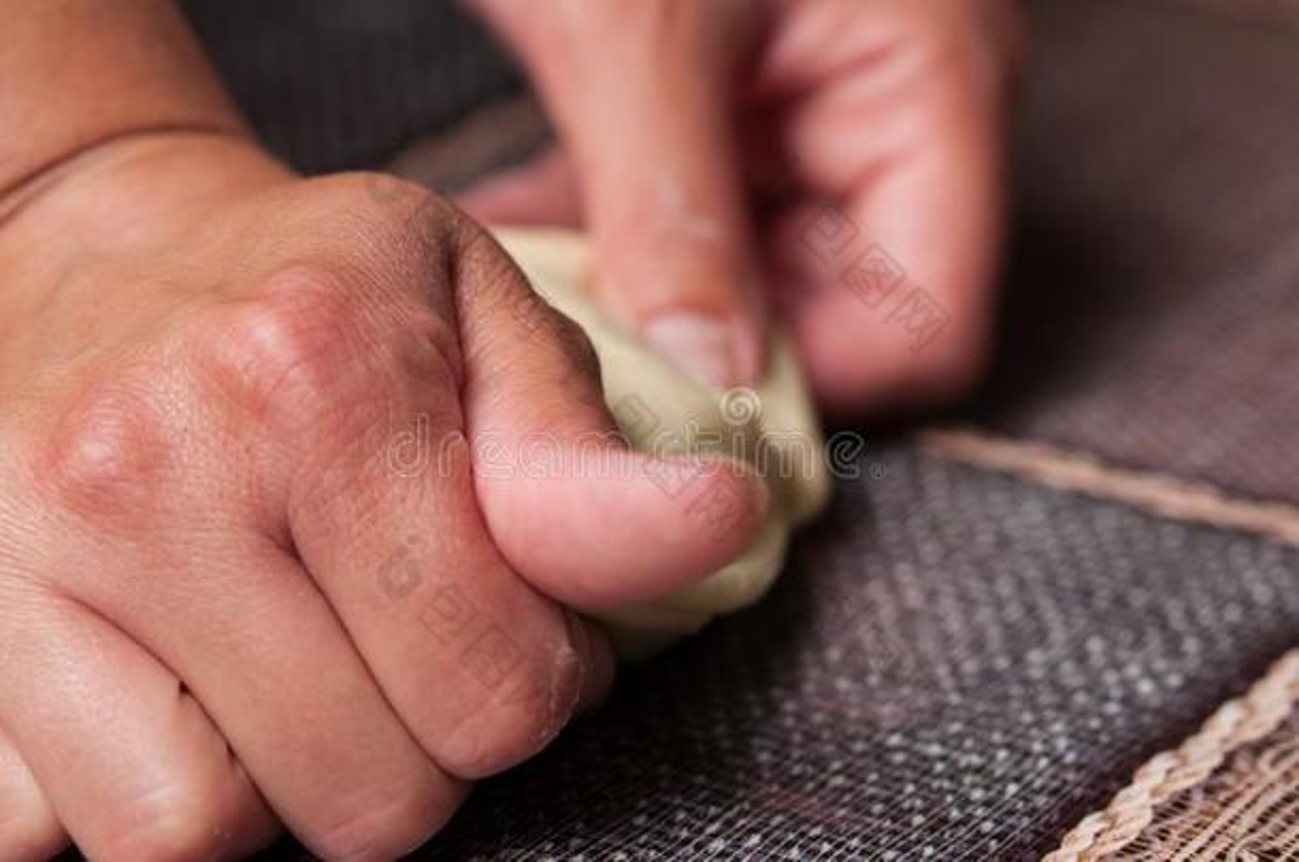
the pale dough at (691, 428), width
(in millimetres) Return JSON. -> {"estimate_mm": 52}
